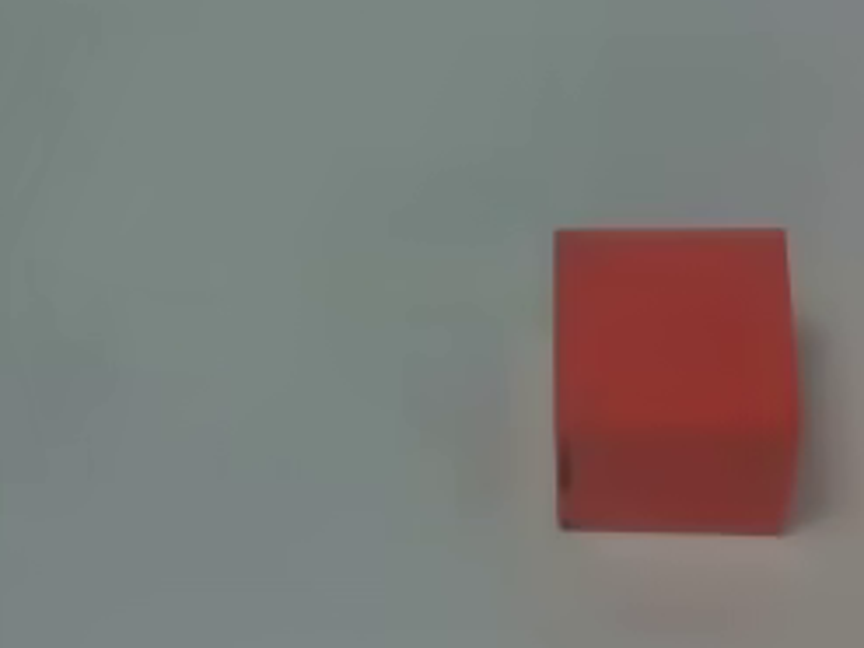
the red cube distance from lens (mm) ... 353
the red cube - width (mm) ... 39
